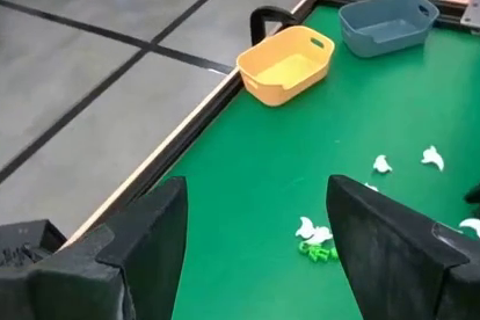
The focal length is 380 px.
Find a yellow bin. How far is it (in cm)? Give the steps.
Location: (284, 65)
Edge pixels: (246, 88), (327, 37)
Size in the image = √((327 - 246)² + (88 - 37)²) = 96 px
Physical size ≈ 17.4 cm
Depth = focal length · physical size / size in the image = 380 · 17.4 / 96 = 68.9 cm
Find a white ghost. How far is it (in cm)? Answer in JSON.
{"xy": [431, 158], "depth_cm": 52.7}
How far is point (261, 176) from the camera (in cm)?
55.2
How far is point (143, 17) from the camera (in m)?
2.797
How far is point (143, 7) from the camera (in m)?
2.908
